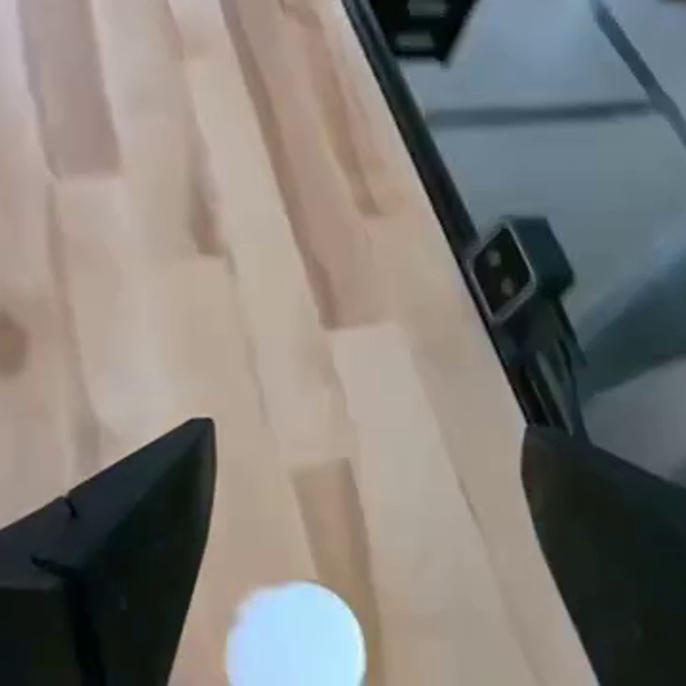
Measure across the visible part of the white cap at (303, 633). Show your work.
Actual size ≈ 4.5 cm
Opposite edges: (227, 633), (363, 633)
Size in pixels = 363 - 227 = 136 px
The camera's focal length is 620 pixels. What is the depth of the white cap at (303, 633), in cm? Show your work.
Depth = focal length * actual size / size in pixels = 620 * 4.5 / 136 = 20.5 cm
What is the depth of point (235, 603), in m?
0.266
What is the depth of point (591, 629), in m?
0.086
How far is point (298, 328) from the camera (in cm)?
33.2
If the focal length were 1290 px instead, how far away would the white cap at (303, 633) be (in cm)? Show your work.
Depth = focal length * actual size / size in pixels = 1290 * 4.5 / 136 = 42.7 cm
